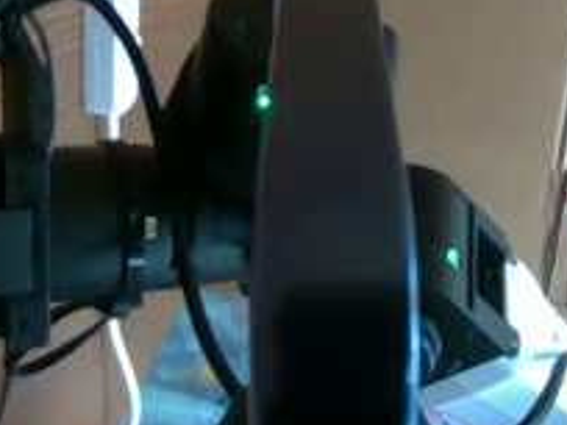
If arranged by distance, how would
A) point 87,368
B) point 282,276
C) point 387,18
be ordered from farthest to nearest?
point 387,18 → point 87,368 → point 282,276

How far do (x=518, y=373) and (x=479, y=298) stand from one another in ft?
0.149

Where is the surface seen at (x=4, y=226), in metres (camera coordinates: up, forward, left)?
(-0.004, 0.284, 0.085)

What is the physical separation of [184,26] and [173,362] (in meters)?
0.492

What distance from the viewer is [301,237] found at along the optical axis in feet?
0.205

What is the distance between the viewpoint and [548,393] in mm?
390

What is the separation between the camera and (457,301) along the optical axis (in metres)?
0.343

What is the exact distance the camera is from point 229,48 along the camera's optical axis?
29.2 cm

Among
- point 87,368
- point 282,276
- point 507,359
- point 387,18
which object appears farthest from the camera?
point 387,18

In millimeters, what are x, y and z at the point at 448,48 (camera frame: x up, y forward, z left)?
(195, 1047, -197)

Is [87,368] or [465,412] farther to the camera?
[87,368]

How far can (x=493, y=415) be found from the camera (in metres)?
0.396

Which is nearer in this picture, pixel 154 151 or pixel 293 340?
pixel 293 340

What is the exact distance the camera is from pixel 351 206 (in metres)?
0.065

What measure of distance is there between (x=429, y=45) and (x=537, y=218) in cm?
25.8

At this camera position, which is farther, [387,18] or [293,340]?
[387,18]

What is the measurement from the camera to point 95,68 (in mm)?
671

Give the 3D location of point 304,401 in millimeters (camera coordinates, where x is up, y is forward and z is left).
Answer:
(-12, 62, -2)

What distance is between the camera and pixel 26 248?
0.943 ft

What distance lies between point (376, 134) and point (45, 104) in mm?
252

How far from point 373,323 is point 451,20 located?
3.344ft

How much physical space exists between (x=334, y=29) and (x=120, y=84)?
611mm

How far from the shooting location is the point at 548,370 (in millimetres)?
390
